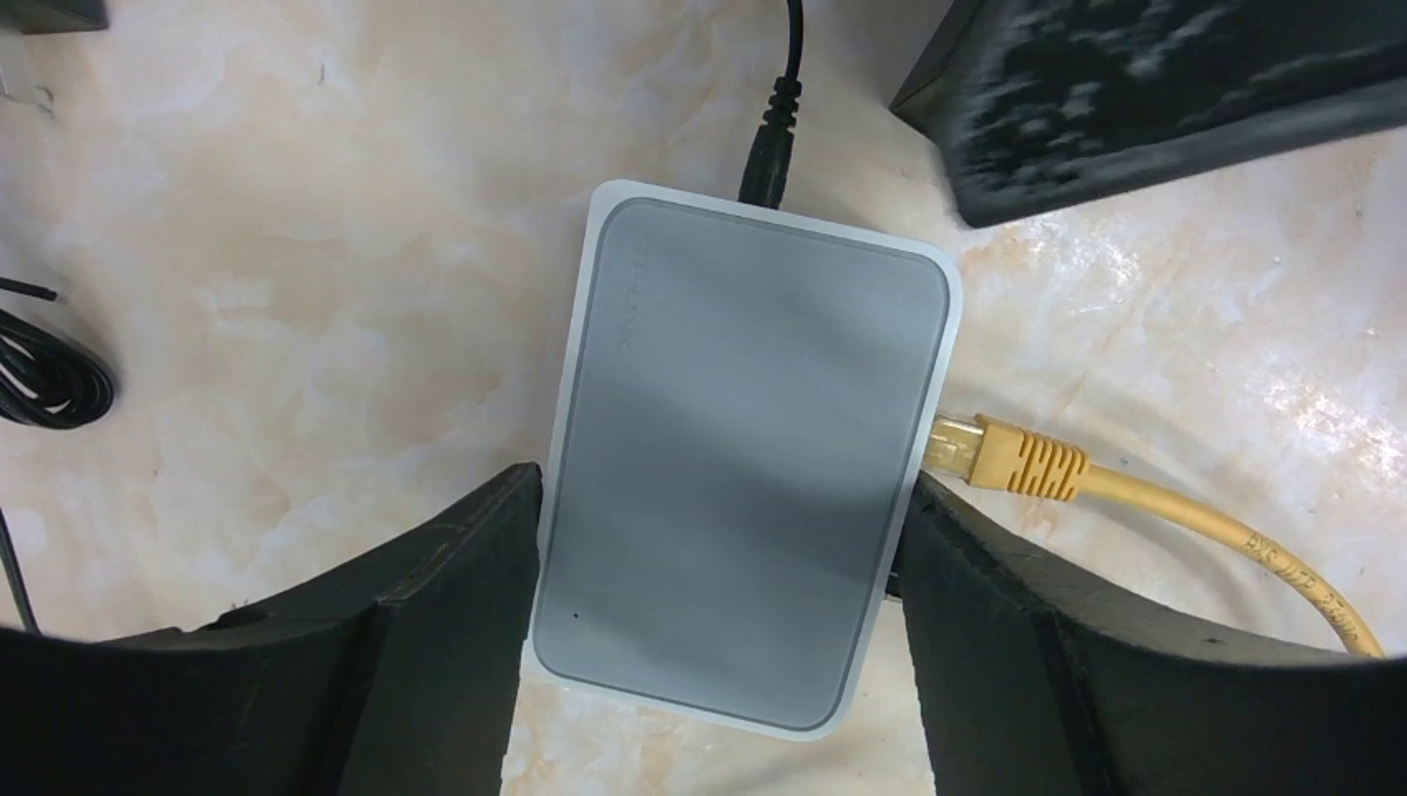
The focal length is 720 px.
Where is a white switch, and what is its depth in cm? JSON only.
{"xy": [747, 465], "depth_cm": 13.5}
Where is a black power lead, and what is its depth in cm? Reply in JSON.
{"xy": [772, 146], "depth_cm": 13.1}
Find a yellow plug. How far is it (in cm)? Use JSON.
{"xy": [1002, 460], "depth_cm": 13.9}
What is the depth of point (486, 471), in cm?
16.3
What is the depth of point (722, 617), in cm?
14.2
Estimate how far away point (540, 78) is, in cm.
14.8
